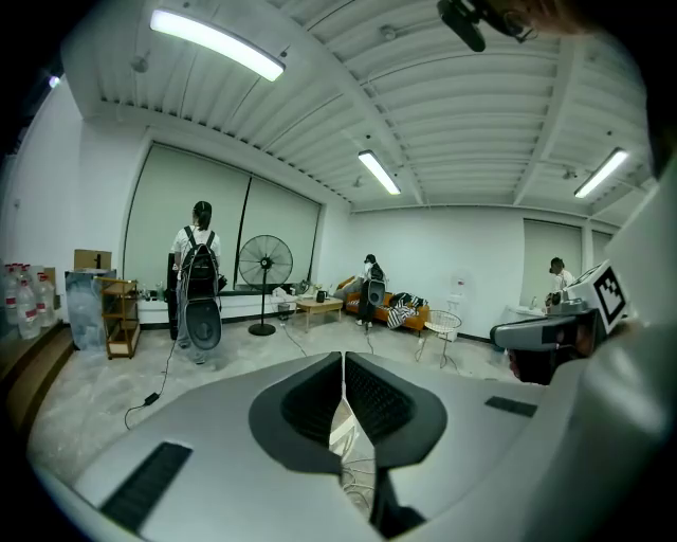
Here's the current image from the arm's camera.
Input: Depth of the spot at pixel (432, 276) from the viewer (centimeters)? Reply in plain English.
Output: The camera is separated from the spot at pixel (432, 276) by 318.9 centimeters.
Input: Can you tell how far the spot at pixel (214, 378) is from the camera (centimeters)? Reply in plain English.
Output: Looking through the camera, the spot at pixel (214, 378) is about 108.3 centimeters away.
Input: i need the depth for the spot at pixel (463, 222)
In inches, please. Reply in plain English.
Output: The spot at pixel (463, 222) sits 110.6 inches from the camera.
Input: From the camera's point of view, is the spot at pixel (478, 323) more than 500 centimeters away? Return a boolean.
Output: false
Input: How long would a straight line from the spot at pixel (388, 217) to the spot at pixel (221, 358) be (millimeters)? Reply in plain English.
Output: The 3D distance between the spot at pixel (388, 217) and the spot at pixel (221, 358) comes to 4212 millimeters.
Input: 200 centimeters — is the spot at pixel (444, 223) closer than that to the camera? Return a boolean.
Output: false
